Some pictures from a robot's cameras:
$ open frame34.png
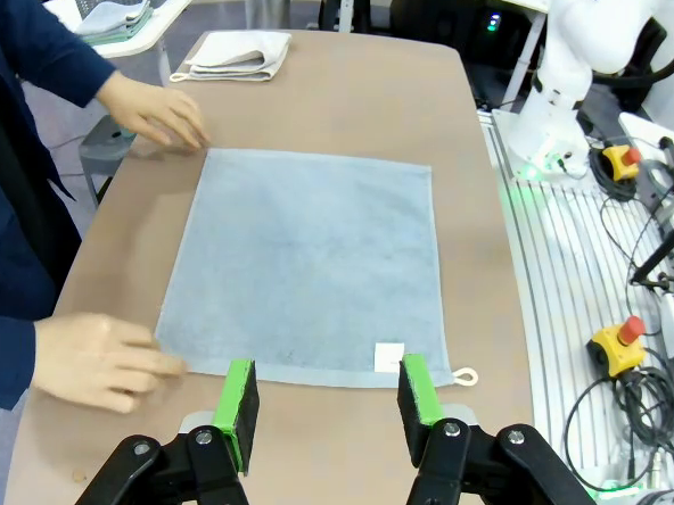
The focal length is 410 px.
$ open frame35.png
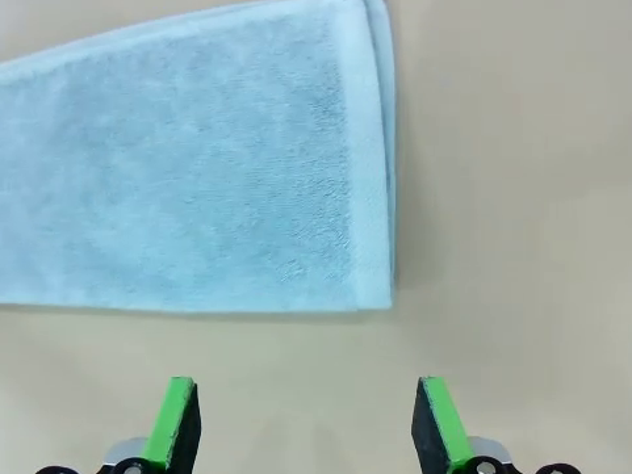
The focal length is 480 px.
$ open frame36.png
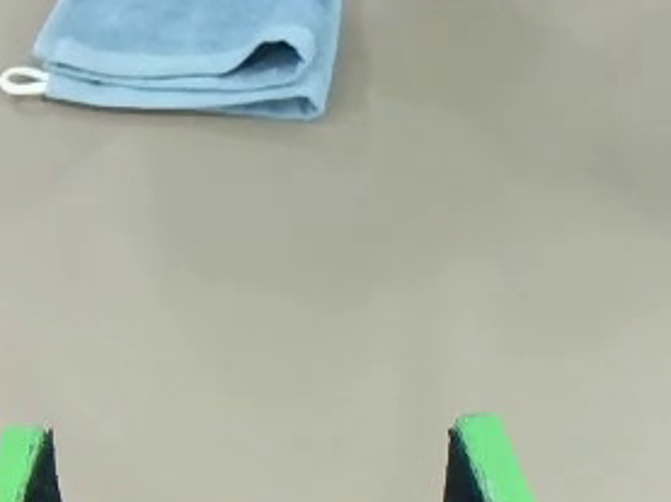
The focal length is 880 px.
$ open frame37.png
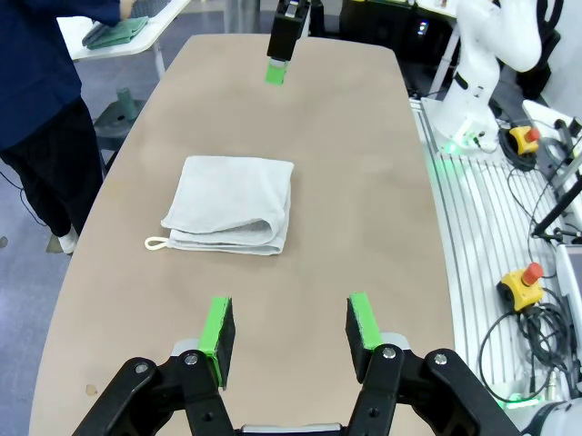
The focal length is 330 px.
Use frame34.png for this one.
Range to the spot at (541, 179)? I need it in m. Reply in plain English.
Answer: Looking through the camera, the spot at (541, 179) is about 0.823 metres away.
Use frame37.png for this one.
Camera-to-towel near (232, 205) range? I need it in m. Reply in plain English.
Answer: Seen from the camera, the towel near (232, 205) lies at a depth of 0.518 metres.
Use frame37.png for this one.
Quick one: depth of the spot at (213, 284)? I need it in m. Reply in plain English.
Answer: The spot at (213, 284) sits 0.449 metres from the camera.
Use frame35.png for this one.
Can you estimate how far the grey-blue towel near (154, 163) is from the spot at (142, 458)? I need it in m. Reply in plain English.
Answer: A string stretched from the spot at (142, 458) to the grey-blue towel near (154, 163) would measure 0.194 metres.
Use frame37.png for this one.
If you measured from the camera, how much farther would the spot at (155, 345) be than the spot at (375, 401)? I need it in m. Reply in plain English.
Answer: The depth of the spot at (155, 345) exceeds that of the spot at (375, 401) by 0.317 metres.
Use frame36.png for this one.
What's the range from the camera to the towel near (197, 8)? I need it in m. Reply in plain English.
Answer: The picture puts the towel near (197, 8) at a depth of 0.528 metres.
